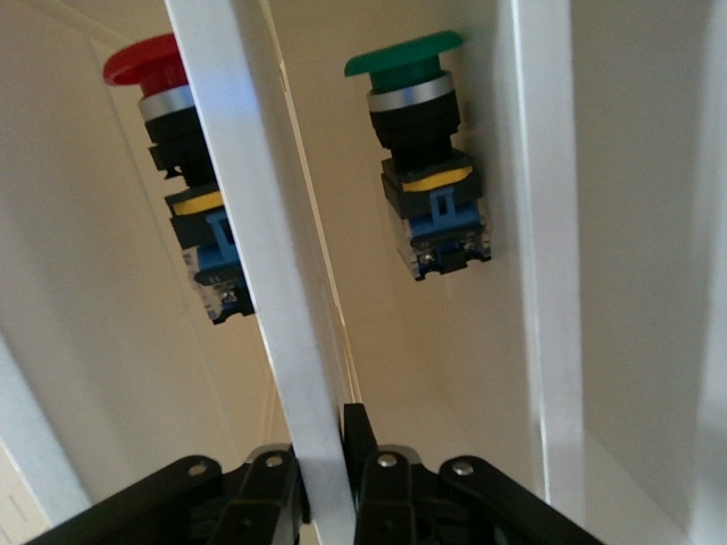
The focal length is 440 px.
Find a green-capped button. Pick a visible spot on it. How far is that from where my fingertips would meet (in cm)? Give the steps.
Where the fingertips would meet: at (339, 443), depth ≈ 16.4 cm
Green-capped button: at (410, 63), depth ≈ 13.2 cm
Forward = object depth - fingertip depth = 13.2 - 16.4 = -3.2 cm
Right of the fingertips ≈ 2.3 cm
Down from the fingertips ≈ -12.7 cm
Straight-line distance = √(forward² + right² + down²) = √((-3.2)² + 2.3² + (-12.7)²) = 13.3 cm
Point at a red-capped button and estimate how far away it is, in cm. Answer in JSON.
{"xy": [150, 63], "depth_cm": 10.4}
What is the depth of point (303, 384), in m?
0.103
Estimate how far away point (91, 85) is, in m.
0.160
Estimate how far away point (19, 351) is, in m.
0.097
